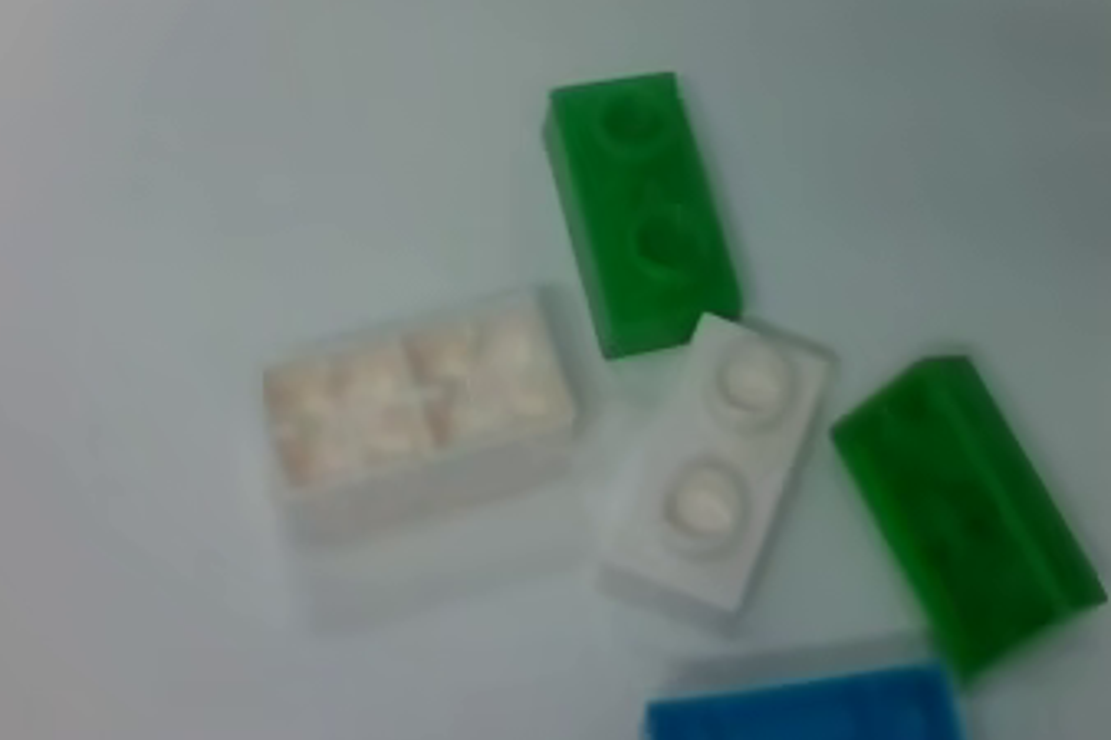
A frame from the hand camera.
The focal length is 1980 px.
Can you tell me if the white block at (x=438, y=412) is narrow enough for a gripper that opens to 0.04 metres?
a: No
b: Yes
-> b: Yes
In the photo, compared with the white block at (x=438, y=412), is the green block at (x=636, y=192) down or up?
a: down
b: up
-> b: up
The white block at (x=438, y=412): which way does the green block at (x=636, y=192) have to move to get there, right or left?
a: right
b: left
-> b: left
In this gripper camera view, is the green block at (x=636, y=192) narrow enough to fit between fingers that open to 0.036 metres?
a: No
b: Yes
-> b: Yes
